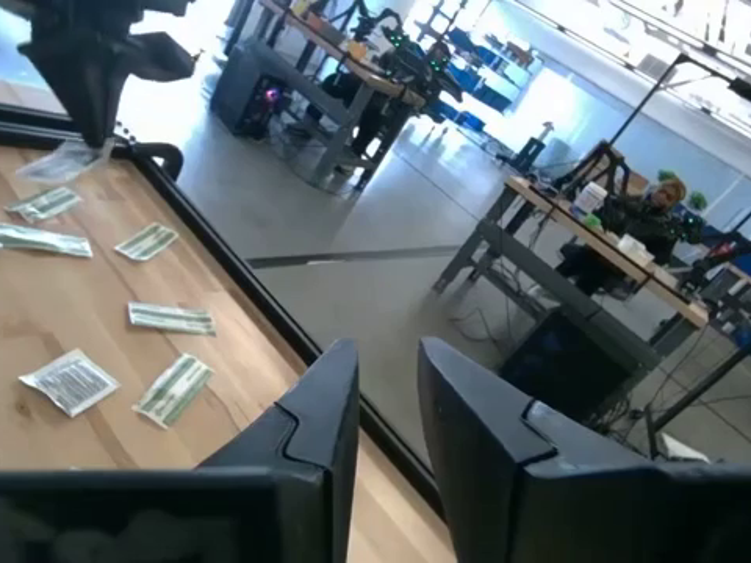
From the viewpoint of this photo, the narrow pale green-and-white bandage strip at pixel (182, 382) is 17.9 inches away.
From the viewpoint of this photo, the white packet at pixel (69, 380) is 15.6 inches away.
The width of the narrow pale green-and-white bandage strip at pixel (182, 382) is 1.4 inches.
